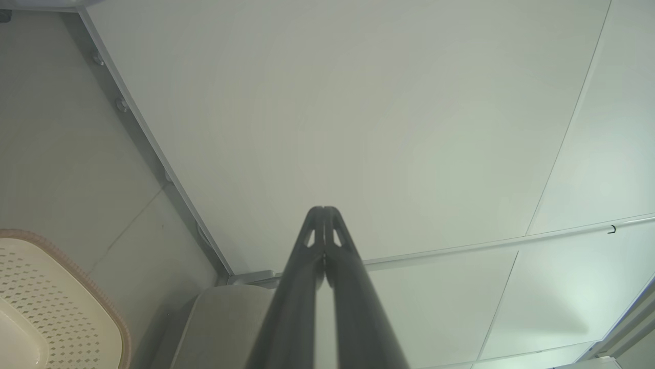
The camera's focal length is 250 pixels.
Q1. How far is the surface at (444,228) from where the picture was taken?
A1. 915 millimetres

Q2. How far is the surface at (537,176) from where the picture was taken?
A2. 798 millimetres

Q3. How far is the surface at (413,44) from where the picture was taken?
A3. 577 millimetres

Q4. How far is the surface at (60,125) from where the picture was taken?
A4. 505 millimetres

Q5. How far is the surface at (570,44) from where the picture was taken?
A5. 583 millimetres

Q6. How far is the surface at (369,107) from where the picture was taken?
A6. 655 millimetres

